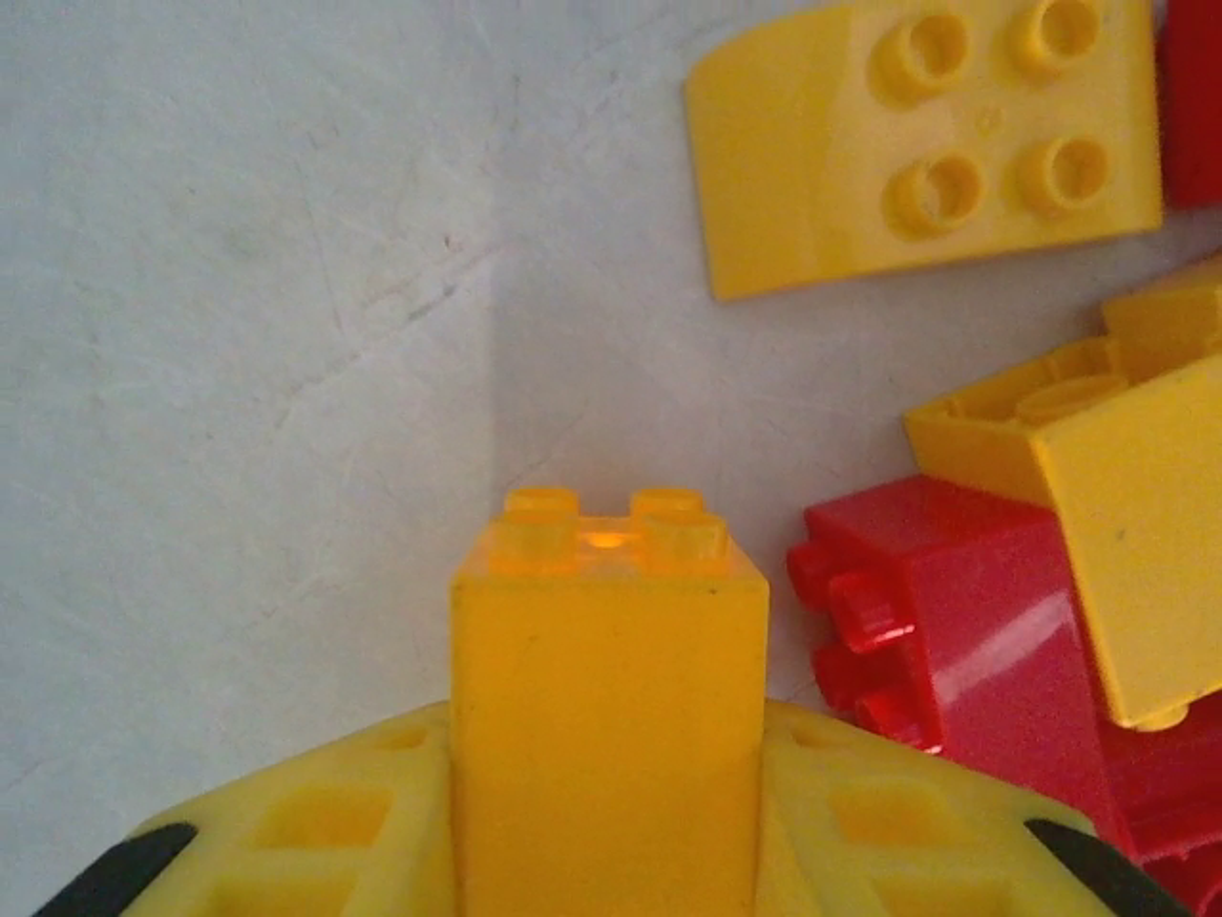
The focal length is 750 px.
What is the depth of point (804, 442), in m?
0.112
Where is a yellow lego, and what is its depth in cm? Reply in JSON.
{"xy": [875, 134], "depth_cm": 8.8}
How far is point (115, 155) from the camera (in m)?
0.099
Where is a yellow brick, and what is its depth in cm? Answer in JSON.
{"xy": [608, 639], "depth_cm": 7.3}
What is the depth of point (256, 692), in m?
0.109
